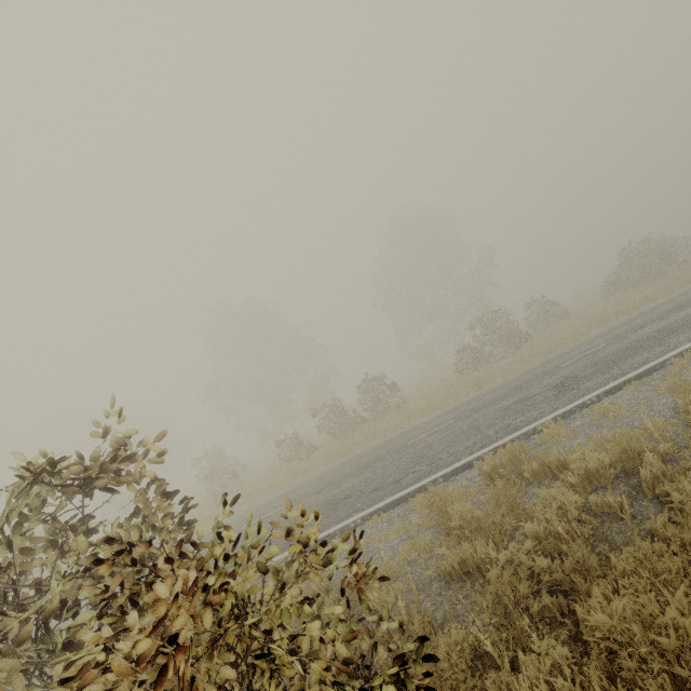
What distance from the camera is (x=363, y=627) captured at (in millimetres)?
2615

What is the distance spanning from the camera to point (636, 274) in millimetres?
25312

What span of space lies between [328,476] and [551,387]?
7.61 metres

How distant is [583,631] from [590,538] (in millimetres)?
1224

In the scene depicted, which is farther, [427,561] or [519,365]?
[519,365]

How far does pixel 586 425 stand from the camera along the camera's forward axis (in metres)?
6.76

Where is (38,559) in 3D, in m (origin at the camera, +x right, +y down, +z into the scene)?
(-2.91, 2.03, 3.28)

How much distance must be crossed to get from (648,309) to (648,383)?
33.3 feet

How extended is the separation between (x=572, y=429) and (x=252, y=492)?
1578cm

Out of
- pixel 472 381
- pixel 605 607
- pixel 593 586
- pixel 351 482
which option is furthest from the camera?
pixel 472 381

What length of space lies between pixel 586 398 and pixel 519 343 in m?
16.0

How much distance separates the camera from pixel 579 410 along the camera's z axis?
7551mm

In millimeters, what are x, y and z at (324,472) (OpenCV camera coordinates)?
(-825, 4969, 13531)

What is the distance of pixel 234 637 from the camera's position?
1.65 metres

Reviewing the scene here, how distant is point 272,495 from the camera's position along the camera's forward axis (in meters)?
15.0

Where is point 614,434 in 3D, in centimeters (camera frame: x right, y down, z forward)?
(445, 147, 570)

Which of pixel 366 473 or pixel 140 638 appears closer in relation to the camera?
pixel 140 638

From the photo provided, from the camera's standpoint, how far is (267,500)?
1356 centimetres

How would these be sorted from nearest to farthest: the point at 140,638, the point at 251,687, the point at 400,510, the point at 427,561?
the point at 140,638 < the point at 251,687 < the point at 427,561 < the point at 400,510
